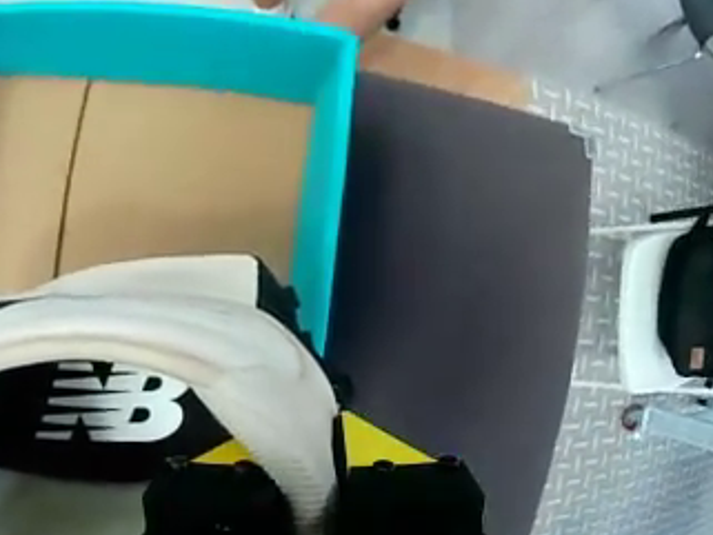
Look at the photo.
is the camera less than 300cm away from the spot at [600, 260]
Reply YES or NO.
YES
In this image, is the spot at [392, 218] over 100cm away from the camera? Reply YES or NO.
NO
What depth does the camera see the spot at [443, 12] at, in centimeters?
130.5
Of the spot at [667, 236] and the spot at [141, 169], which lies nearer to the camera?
spot at [141, 169]
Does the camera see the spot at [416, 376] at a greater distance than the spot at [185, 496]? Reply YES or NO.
YES
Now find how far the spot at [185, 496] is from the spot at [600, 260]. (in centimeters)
158.7
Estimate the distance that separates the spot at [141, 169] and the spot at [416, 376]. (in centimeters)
31.3
